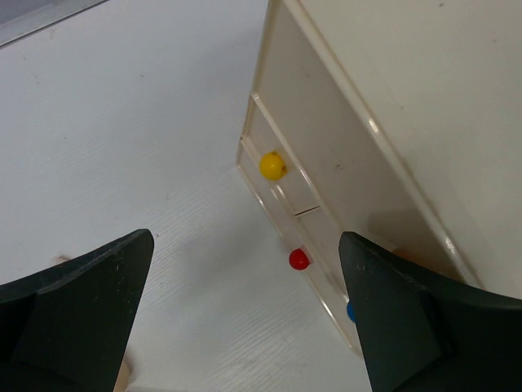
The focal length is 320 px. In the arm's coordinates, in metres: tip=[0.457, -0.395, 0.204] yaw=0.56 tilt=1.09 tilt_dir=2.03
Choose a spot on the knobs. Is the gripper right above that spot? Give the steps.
Knobs: at (272, 166)
Going straight down, the gripper lands at: (222, 251)
Gap right in the image ≈ 0.021 m
Gap up in the image ≈ 0.046 m
Image right, in the arm's axes = (cos(yaw), sin(yaw)) = (cos(0.56), sin(0.56)) = (0.847, 0.531)
Image up, in the arm's axes = (-sin(yaw), cos(yaw)) = (-0.531, 0.847)
Move = gap right * image right + gap up * image up = 0.021 * (0.847, 0.531) + 0.046 * (-0.531, 0.847) = (-0.007, 0.050) m
Goal = tip + move = (0.457, -0.395) + (-0.007, 0.050) = (0.450, -0.345) m
Distance to move = sqrt((-0.007)^2 + 0.050^2) = 0.050 m
Lined up (within 0.02 m)? 0.050 >= 0.02, so no
